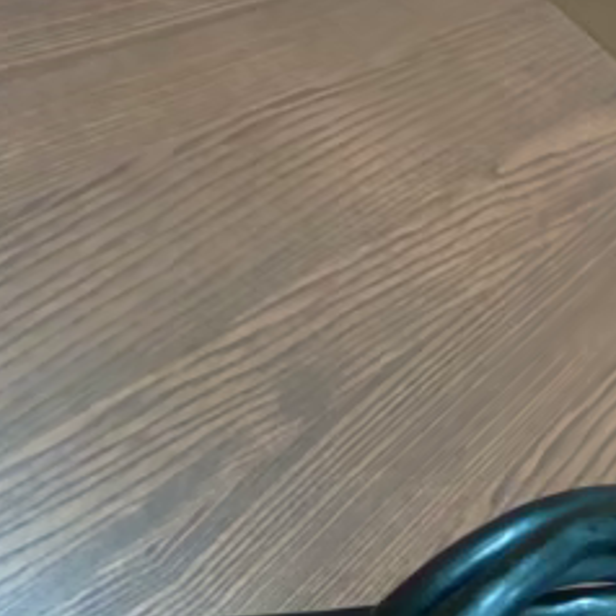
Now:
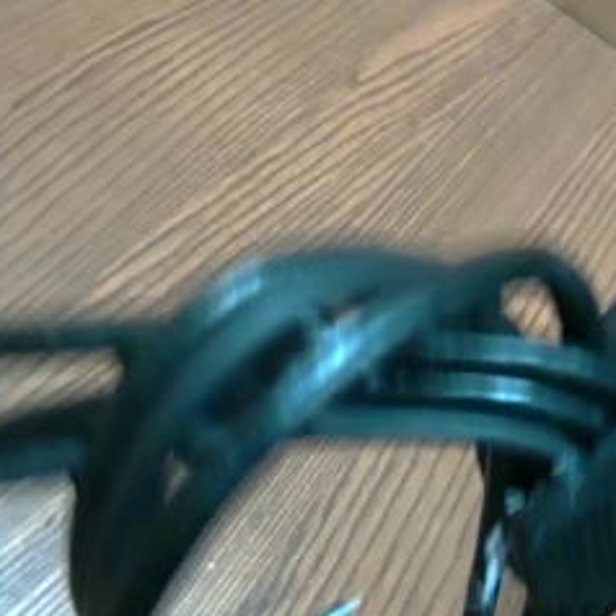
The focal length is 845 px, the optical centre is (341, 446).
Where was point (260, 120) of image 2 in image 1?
[400, 197]
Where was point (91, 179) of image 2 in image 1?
[237, 230]
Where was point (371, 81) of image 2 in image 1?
[509, 175]
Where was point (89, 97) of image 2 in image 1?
[246, 152]
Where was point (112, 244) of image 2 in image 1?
[247, 294]
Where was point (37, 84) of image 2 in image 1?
[201, 133]
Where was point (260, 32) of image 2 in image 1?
[411, 114]
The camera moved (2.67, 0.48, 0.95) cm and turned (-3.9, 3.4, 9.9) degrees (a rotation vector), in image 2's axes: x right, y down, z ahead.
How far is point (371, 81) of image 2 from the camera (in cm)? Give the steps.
Same point in image 1: (509, 175)
Lens distortion: small
Corrected for the turn = (509, 175) rotated by (3.9, -3.4, -9.9) degrees = (407, 92)
Disparity in x = 407 - 371 = 36 px
Pixels from centre = 407 - 341 = 66 px
Depth = (focal length * move right - pixels from centre * move ahead) / disparity = (845 * 2.67 - 66 * 0.95) / 36 = (2256.15 - 62.7) / 36 = 2193.45 / 36 = 60.9 cm
